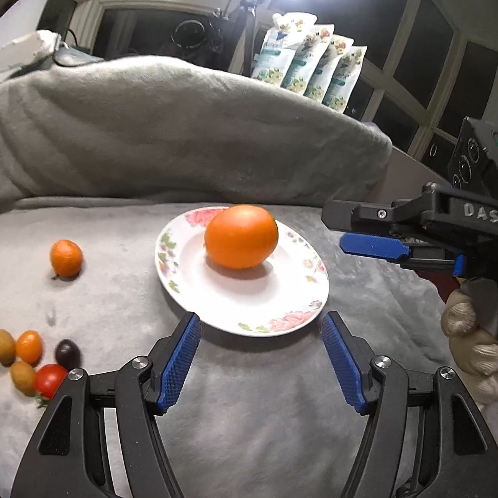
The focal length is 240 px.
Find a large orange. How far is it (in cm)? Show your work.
Location: (241, 236)
Edge pixels: (204, 236), (278, 236)
Apparent size = 278 - 204 = 74 px
Real size: about 7.4 cm
Distance = focal length * real size / apparent size = 240 * 7.4 / 74 = 24.0 cm
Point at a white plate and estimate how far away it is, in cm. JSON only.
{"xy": [273, 298], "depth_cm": 23.4}
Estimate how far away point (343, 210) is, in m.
0.134
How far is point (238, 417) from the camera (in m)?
0.139
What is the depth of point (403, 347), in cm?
23.1
